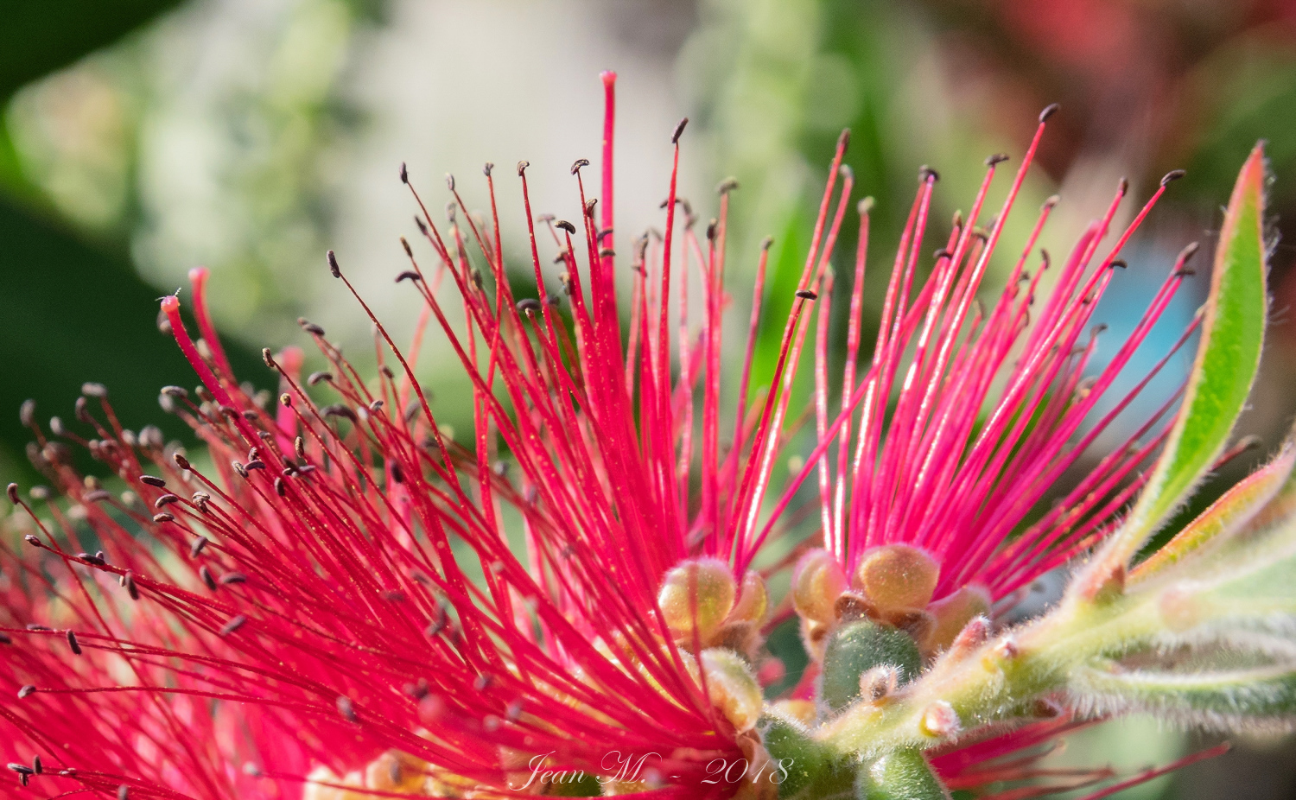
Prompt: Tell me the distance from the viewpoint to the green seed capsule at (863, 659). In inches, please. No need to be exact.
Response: 3

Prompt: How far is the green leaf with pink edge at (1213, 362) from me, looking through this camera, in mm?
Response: 64

